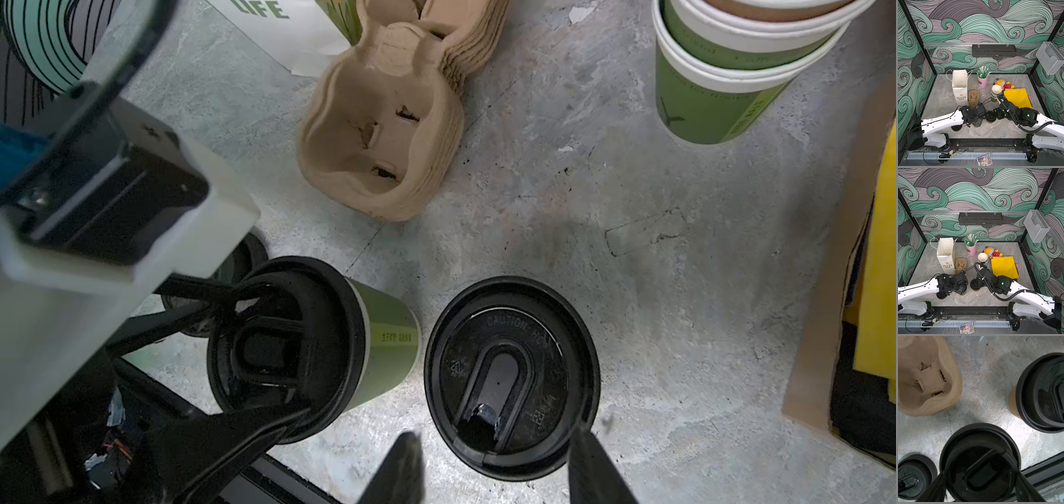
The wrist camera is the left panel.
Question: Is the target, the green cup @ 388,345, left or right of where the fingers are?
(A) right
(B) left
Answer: B

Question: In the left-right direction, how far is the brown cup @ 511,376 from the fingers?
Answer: right: 11mm

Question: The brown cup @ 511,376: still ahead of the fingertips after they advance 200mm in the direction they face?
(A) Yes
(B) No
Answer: B

